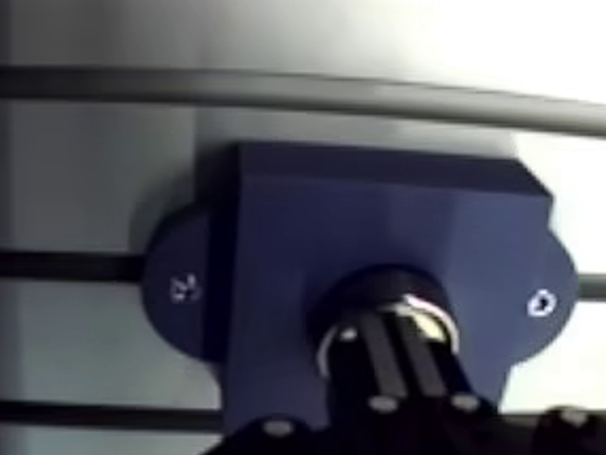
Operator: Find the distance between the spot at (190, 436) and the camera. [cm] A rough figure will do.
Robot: 24 centimeters.
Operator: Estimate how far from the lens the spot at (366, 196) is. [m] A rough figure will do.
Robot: 0.18 meters.
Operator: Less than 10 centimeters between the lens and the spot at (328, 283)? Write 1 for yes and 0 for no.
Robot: 0
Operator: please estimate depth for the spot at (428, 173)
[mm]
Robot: 193 millimeters.
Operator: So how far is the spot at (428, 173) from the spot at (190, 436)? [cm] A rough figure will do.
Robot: 11 centimeters.
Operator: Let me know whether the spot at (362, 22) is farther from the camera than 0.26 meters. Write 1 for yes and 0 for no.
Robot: 0
